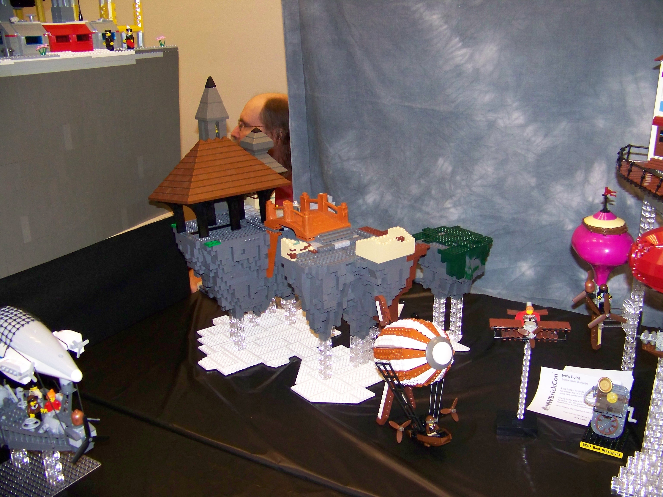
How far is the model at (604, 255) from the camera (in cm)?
109.9
